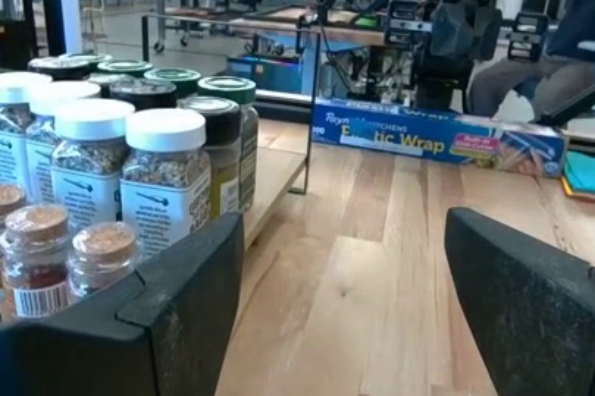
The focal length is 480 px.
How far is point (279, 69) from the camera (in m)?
2.601
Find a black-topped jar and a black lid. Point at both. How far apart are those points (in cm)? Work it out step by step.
Black-topped jar: at (221, 112), depth ~ 31.0 cm
Black lid: at (146, 93), depth ~ 31.9 cm
Offset across the image ~ 5.4 cm
Depth offset = 31.9 - 31.0 = 0.9 cm
Straight-line distance = sqrt(offset across the image**2 + depth offset**2) = sqrt(5.4**2 + 0.9**2) = 5.5 cm
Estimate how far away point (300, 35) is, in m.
2.304
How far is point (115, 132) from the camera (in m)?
0.279
